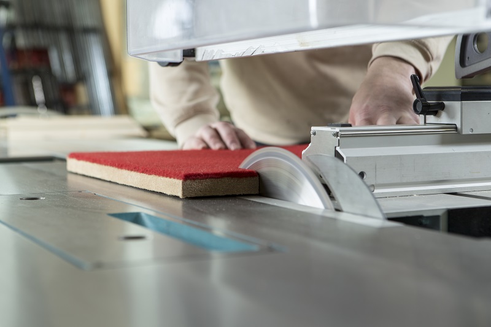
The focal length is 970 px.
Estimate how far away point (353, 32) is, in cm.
87.5
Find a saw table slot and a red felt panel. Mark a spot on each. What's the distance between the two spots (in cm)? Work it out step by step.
Saw table slot: at (186, 233), depth ≈ 83.0 cm
Red felt panel: at (180, 162), depth ≈ 108.9 cm
Gap in the image plane ≈ 6.5 cm
Depth gap = 108.9 - 83.0 = 25.9 cm
Total distance = sqrt(gap in the image plane^2 + depth gap^2) = sqrt(6.5^2 + 25.9^2) = 26.7 cm
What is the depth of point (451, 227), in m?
0.88
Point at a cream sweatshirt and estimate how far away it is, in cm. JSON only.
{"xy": [280, 89], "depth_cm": 176.1}
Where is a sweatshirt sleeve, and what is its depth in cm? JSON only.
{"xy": [183, 97], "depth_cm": 166.6}
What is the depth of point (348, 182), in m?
0.87
